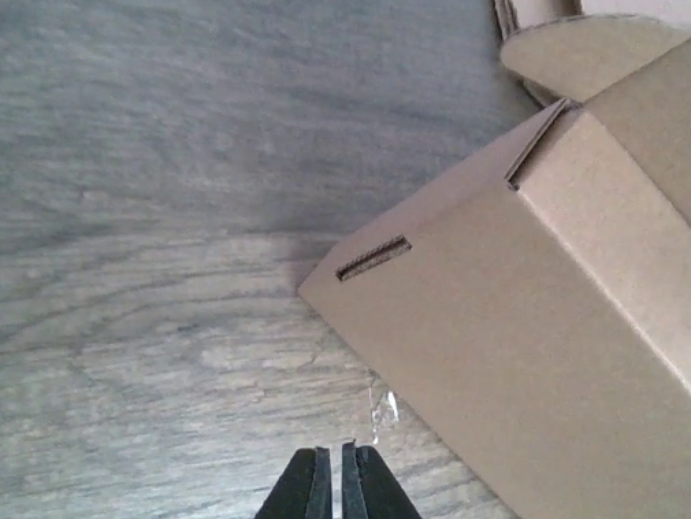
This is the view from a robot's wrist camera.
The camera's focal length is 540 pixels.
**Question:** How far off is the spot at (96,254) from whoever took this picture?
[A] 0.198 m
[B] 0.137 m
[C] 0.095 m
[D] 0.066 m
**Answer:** A

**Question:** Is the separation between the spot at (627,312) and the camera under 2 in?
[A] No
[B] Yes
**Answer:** A

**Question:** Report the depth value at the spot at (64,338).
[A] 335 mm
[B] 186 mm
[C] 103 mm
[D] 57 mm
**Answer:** B

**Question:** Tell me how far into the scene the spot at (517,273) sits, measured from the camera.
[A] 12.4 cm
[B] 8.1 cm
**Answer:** A

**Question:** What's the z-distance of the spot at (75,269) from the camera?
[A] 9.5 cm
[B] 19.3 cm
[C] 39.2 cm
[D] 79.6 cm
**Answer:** B

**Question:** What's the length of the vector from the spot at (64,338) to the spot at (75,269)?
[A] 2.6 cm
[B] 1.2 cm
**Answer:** A

